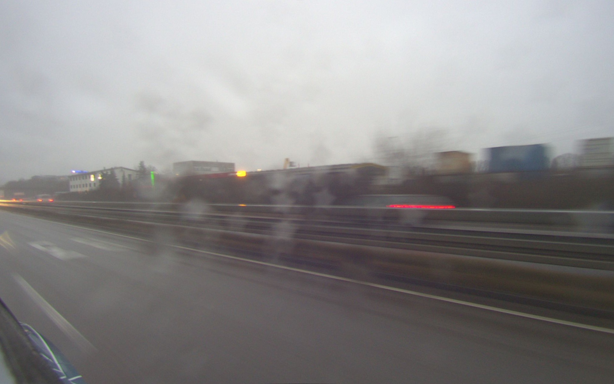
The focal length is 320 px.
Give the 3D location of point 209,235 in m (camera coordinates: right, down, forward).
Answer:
(-3.19, 1.39, 10.38)

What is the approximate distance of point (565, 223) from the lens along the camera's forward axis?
4.45m

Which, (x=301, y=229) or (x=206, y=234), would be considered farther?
(x=206, y=234)

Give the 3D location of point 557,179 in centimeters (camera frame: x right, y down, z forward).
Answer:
(1432, -70, 1851)

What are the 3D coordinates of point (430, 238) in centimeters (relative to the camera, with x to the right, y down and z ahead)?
(211, 77, 551)

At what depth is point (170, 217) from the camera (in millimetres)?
11302

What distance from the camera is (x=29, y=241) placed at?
1070cm

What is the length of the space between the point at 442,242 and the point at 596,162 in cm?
3314

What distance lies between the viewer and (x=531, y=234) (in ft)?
16.1

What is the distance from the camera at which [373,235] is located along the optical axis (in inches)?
248

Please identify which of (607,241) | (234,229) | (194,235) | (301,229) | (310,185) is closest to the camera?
(607,241)

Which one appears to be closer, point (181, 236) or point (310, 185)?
point (181, 236)

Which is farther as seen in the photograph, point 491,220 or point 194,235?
point 194,235

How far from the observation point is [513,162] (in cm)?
3257

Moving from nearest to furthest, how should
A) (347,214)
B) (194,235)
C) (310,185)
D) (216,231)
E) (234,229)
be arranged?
1. (347,214)
2. (234,229)
3. (194,235)
4. (216,231)
5. (310,185)

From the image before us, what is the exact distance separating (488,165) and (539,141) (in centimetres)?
473

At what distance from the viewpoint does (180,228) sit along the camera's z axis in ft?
41.5

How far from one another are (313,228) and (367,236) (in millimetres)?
1367

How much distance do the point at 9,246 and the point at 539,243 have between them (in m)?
13.5

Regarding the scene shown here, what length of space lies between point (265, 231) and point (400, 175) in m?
18.3

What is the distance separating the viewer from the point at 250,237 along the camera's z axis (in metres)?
11.1

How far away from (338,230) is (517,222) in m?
3.13

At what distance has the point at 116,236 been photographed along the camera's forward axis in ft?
38.8
